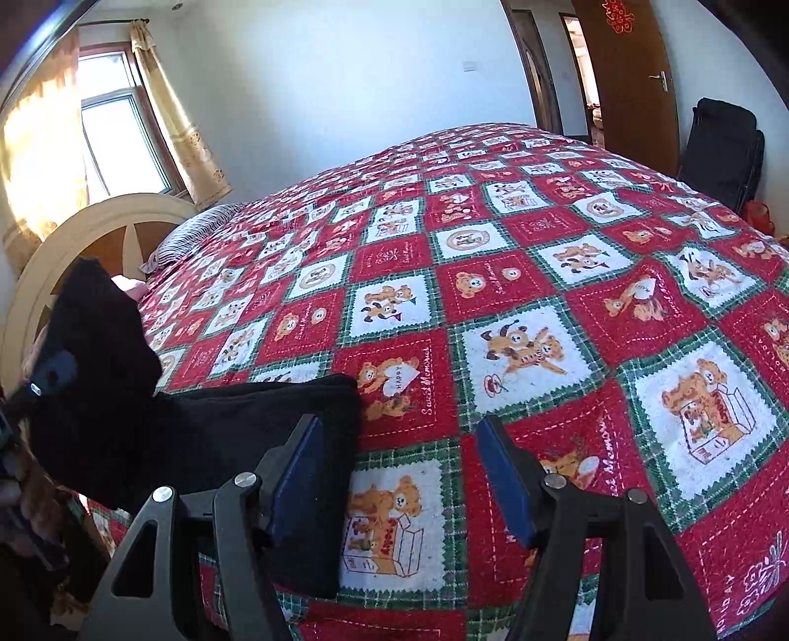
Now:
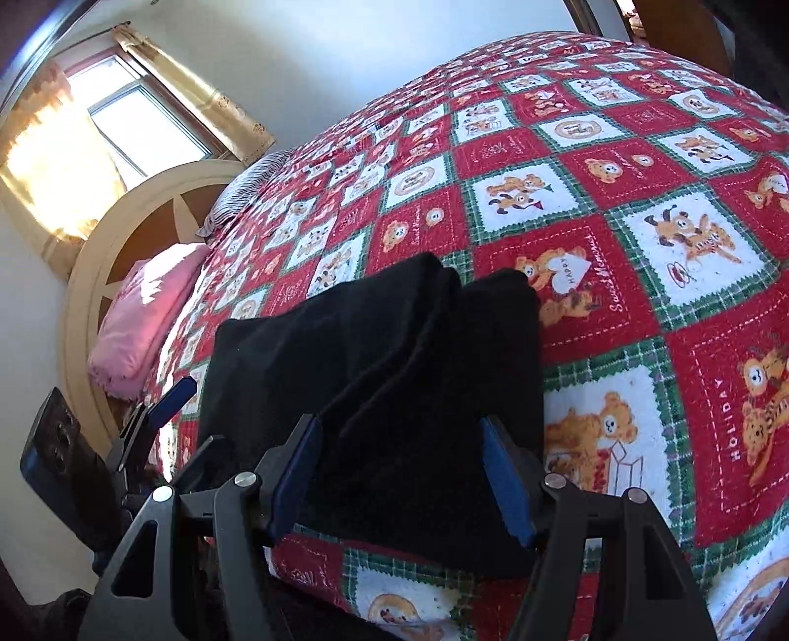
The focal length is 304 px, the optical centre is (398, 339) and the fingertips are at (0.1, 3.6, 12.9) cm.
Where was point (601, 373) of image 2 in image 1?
[400, 461]
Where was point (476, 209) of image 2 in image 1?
[350, 314]
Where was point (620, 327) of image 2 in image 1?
[425, 427]
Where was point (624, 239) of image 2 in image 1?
[454, 352]
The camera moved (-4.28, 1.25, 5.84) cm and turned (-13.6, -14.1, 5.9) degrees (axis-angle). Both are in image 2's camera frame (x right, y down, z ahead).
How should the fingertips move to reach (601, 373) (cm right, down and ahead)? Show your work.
In image 1: (400, 461)
Lens distortion: too large to triangulate
Estimated depth ≈ 11.4 cm
Right of the camera ≈ 9.2 cm
Down from the camera ≈ 1.5 cm
Offset = (right, down, depth) - fingertips = (9.2, 1.5, 11.4) - (0.1, 3.6, 12.9) = (9.1, -2.1, -1.5) cm
Between the fingers? no
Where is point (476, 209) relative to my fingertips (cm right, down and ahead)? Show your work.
In image 1: (350, 314)
Lens distortion: too large to triangulate
Estimated depth ≈ 22.0 cm
Right of the camera ≈ 6.2 cm
Down from the camera ≈ -10.3 cm
Offset = (right, down, depth) - fingertips = (6.2, -10.3, 22.0) - (0.1, 3.6, 12.9) = (6.1, -13.9, 9.1) cm
Between the fingers? no
